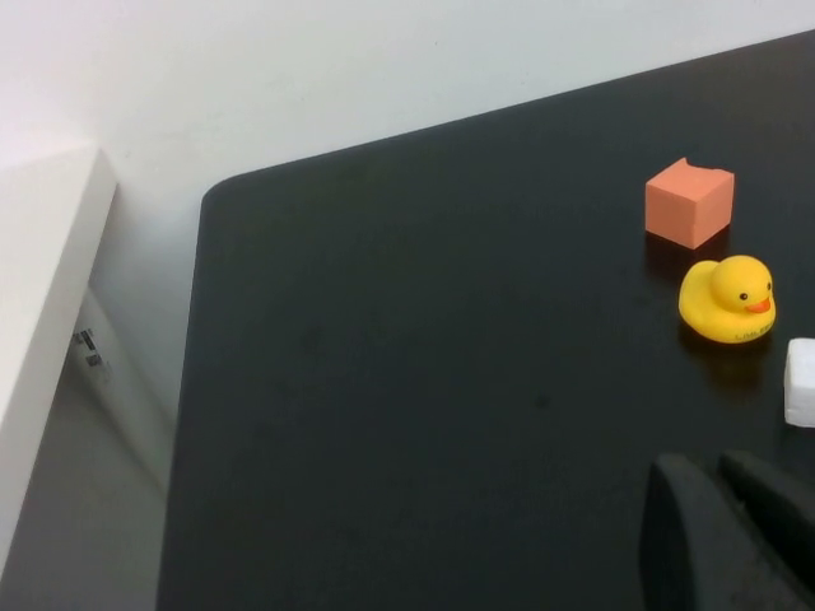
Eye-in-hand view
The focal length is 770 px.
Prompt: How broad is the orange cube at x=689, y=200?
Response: 5.6 cm

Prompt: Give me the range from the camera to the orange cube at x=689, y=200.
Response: 49.1 cm

